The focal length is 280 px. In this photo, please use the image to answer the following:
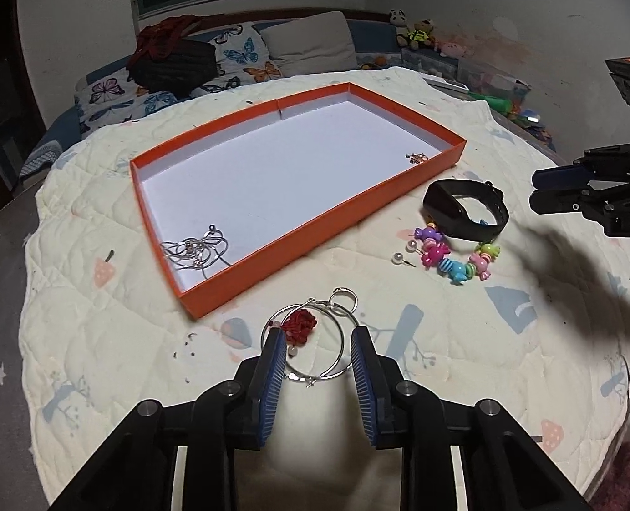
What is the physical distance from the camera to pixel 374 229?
0.689 ft

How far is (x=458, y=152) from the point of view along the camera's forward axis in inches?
9.82

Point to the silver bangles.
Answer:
(315,342)

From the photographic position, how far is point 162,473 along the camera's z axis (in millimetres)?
47

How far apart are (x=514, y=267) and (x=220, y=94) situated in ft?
1.514

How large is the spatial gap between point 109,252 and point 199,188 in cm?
10.1

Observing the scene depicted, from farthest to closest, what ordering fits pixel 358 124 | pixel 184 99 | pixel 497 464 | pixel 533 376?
pixel 184 99 > pixel 358 124 > pixel 533 376 > pixel 497 464

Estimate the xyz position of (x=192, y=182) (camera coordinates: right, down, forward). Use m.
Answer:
(-0.117, -0.070, 0.244)

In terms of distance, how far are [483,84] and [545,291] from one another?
1.708 metres

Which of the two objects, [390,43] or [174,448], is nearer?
[174,448]

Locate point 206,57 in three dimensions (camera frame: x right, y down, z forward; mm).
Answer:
(-591, -1074, 1155)

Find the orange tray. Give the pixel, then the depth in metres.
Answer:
(301, 237), 0.176 metres

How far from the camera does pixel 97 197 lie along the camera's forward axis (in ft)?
0.765

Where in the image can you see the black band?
(467,212)

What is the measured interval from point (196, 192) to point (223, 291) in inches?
4.72

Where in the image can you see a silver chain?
(196, 253)

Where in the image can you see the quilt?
(456, 355)

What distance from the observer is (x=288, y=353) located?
152 mm

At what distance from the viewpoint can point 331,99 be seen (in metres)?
0.335

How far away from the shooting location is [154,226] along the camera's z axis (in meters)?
0.205

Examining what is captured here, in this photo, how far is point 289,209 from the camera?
0.220 metres

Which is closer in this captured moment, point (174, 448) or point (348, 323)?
point (174, 448)
